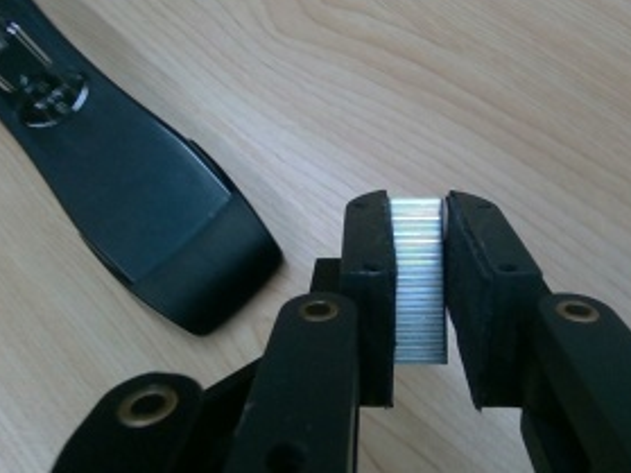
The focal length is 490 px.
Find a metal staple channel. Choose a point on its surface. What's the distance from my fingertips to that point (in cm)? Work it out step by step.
Where the fingertips would meet: at (413, 229), depth: about 11.2 cm
Metal staple channel: at (417, 211), depth: about 10.7 cm
Forward = object depth - fingertip depth = 10.7 - 11.2 = -0.5 cm
Right of the fingertips: about 0.0 cm
Down from the fingertips: about -0.4 cm
Distance = sqrt(forward^2 + right^2 + down^2) = sqrt((-0.5)^2 + 0.0^2 + (-0.4)^2) = 0.6 cm
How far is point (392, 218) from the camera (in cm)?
10.5
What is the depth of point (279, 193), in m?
0.186
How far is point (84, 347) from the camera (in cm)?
16.5
